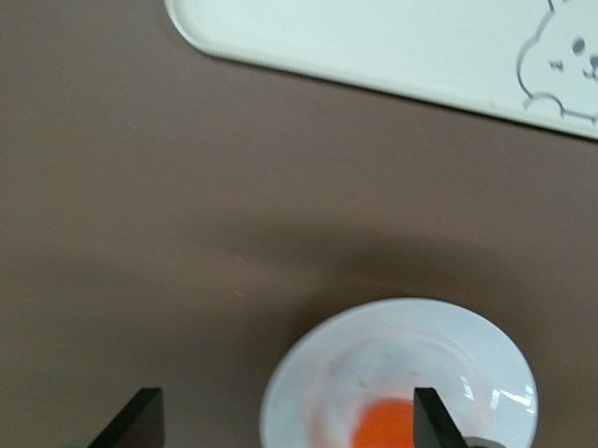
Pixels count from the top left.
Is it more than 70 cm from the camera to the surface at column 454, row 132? Nope.
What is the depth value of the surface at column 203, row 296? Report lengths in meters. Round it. 0.35 m.
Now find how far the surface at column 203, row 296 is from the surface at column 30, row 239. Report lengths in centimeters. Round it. 14 cm.
